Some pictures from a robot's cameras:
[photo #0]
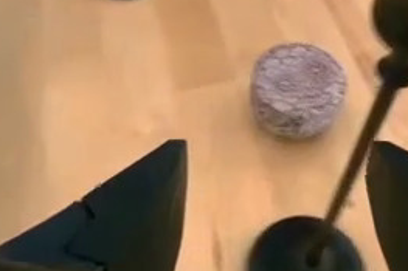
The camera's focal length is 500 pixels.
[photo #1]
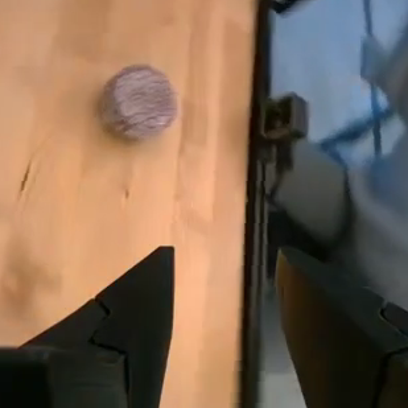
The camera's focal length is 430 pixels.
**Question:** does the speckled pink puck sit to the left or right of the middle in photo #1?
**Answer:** left

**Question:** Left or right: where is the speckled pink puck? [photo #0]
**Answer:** right

